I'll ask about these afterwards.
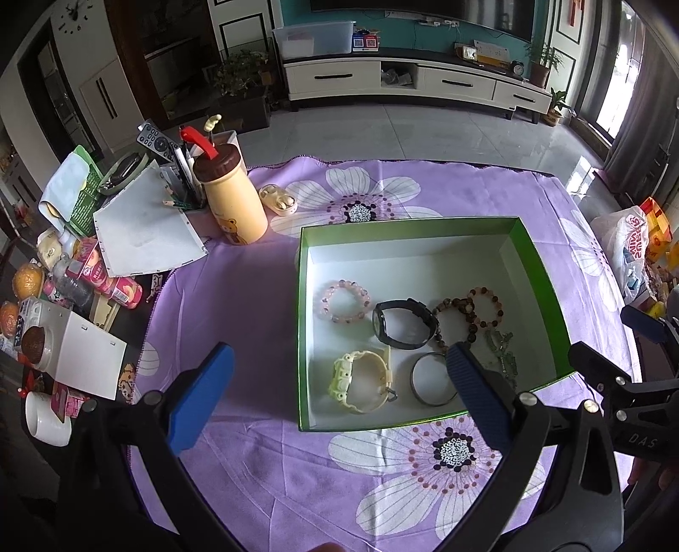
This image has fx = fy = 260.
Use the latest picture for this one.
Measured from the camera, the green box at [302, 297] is 0.251 m away.
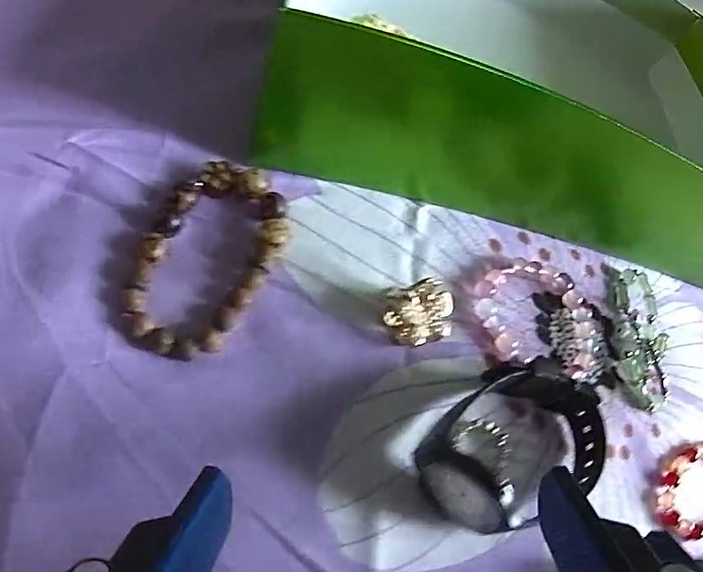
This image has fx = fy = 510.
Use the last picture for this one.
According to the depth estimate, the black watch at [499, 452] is 0.167 m from the camera.
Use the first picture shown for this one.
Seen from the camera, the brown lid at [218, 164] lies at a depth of 0.260 m.
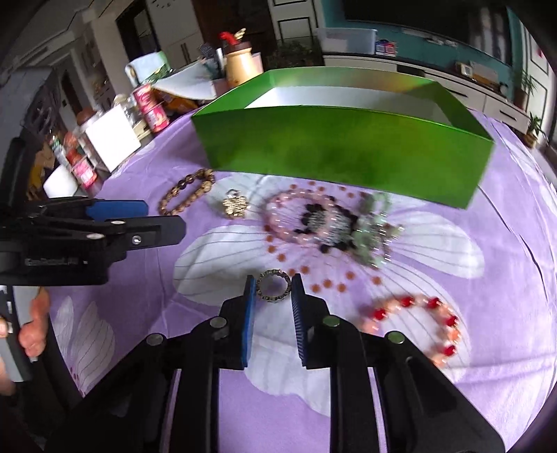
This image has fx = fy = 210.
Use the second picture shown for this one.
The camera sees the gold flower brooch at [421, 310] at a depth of 0.168 m.
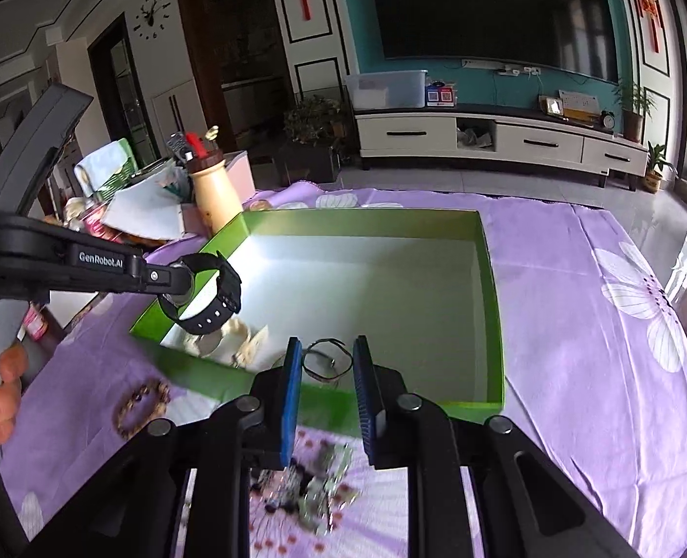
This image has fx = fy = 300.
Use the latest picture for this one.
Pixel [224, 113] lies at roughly 2.336 m from the camera.
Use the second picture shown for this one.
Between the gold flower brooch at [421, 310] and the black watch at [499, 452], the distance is 0.058 m.
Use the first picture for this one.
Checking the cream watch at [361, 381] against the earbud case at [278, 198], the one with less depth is the cream watch.
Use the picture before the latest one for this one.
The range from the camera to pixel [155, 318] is 0.132 m.
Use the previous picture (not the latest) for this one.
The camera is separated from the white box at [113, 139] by 0.332 m.
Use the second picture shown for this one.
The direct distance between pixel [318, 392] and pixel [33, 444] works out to 0.092 m.
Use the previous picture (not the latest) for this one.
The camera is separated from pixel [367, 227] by 0.146 m.
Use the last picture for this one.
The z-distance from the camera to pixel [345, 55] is 1.611 m.
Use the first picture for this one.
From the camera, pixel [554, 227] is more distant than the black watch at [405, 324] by 0.066 m.
